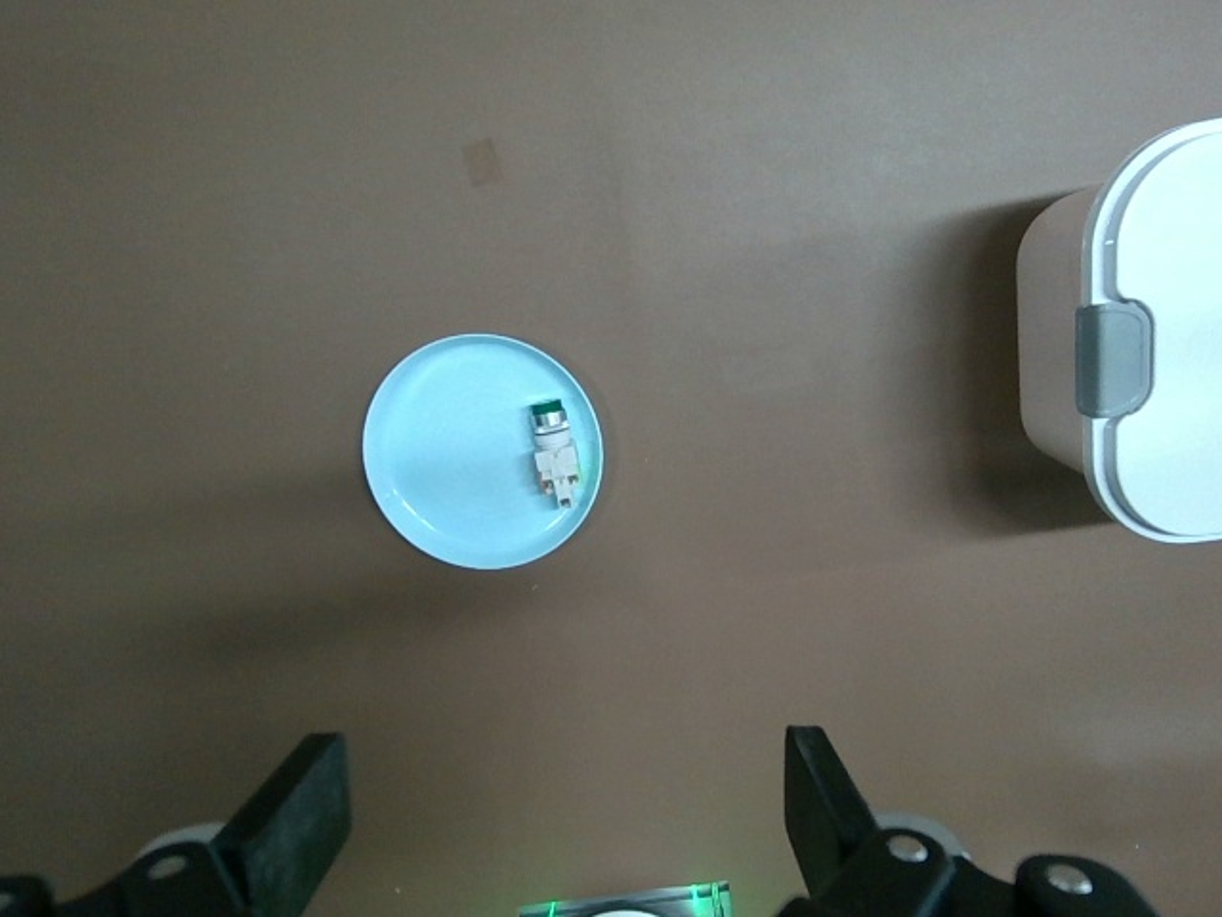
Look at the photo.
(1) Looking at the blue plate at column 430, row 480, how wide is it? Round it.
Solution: 19 cm
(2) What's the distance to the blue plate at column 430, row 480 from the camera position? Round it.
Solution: 58 cm
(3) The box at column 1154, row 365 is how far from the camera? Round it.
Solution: 41 cm
